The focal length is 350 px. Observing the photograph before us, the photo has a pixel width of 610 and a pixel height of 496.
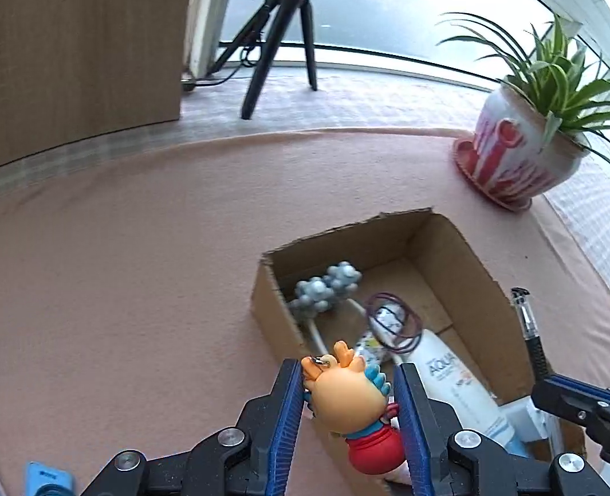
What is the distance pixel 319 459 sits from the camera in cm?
20.8

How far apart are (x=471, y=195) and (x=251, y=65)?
37.9cm

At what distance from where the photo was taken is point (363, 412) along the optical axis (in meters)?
0.10

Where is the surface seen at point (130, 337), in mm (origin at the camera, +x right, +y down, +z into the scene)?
(-126, 60, 225)

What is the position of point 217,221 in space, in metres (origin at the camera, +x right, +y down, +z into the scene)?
(-0.077, -0.024, 0.303)

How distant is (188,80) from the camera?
1.334 ft

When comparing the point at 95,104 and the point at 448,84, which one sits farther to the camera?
the point at 448,84

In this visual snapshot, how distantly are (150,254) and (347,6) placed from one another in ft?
1.70

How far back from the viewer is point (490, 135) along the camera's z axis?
1.306ft

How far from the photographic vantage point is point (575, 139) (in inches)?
13.62

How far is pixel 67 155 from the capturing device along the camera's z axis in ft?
1.01

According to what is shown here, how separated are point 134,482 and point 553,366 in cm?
40.2

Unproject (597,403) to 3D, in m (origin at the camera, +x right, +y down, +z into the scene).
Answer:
(0.149, 0.078, 0.122)

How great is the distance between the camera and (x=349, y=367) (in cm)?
11.2

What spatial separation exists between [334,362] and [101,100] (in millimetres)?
361

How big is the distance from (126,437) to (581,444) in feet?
1.10

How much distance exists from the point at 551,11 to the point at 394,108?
645 mm

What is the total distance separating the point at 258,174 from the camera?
0.35 meters

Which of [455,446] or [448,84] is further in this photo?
[448,84]

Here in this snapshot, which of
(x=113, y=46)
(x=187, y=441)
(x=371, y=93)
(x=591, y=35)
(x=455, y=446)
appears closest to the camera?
(x=455, y=446)

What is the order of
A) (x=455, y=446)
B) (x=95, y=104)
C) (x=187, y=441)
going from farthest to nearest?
1. (x=95, y=104)
2. (x=187, y=441)
3. (x=455, y=446)

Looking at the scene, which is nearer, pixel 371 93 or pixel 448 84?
pixel 371 93

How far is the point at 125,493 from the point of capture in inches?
2.11
